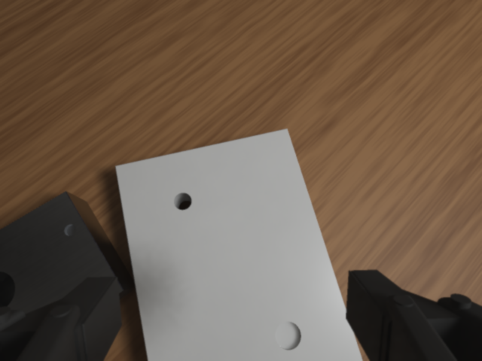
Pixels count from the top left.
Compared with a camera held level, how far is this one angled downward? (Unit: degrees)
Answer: 74 deg
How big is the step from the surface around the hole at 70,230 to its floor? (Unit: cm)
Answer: 0.4 cm
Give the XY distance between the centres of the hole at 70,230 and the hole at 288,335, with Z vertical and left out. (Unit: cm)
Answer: 17.1 cm
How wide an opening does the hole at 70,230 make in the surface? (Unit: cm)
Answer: 0.8 cm
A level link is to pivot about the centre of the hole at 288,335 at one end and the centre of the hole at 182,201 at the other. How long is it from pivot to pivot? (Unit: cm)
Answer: 12.4 cm
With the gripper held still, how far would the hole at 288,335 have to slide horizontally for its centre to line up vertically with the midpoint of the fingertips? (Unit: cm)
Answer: 5.6 cm
